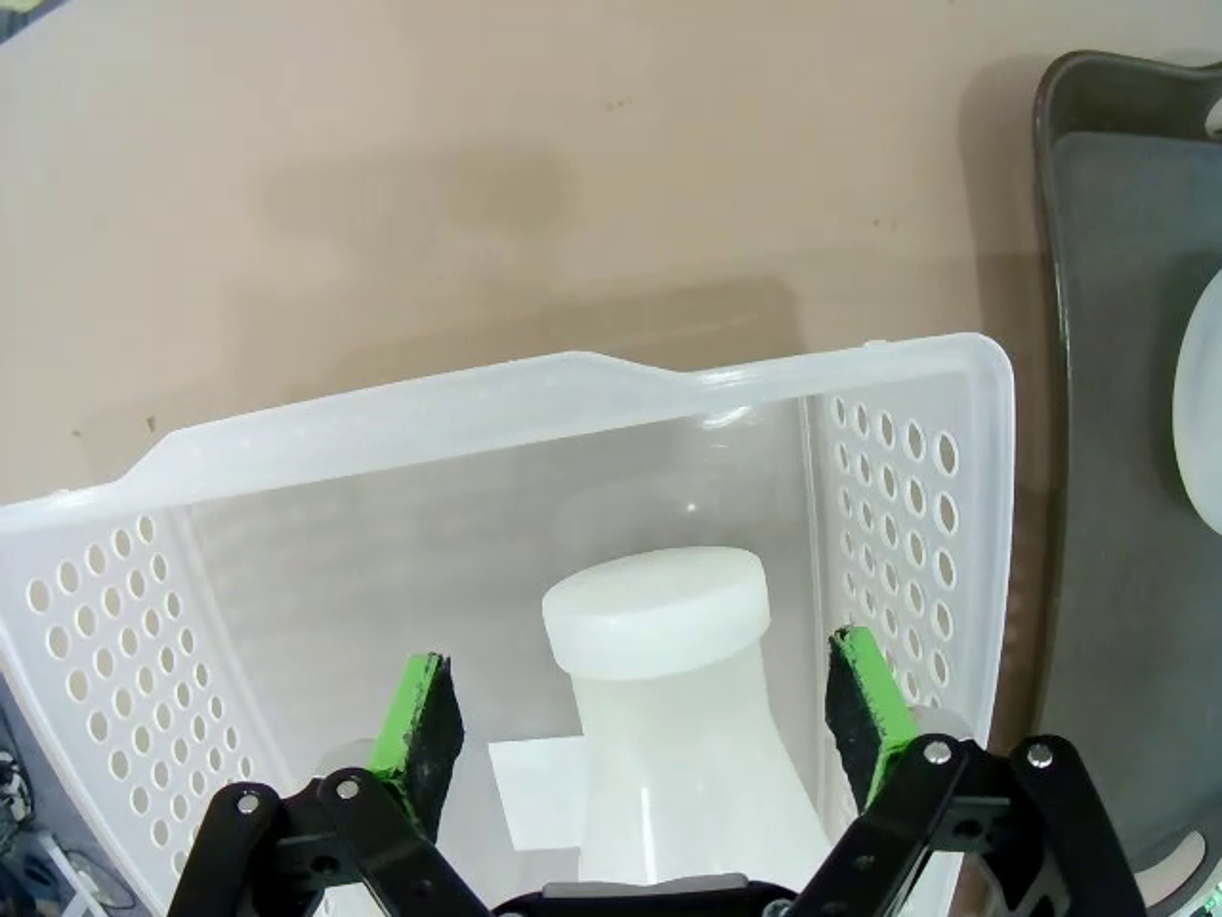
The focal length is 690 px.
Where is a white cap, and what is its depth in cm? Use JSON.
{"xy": [659, 612], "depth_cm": 13.6}
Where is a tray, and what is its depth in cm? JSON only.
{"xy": [1127, 148], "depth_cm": 15.9}
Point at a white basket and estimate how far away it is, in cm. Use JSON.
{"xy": [218, 610], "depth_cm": 18.6}
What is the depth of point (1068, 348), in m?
0.167
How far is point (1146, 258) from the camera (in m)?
0.170
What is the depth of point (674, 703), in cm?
14.0
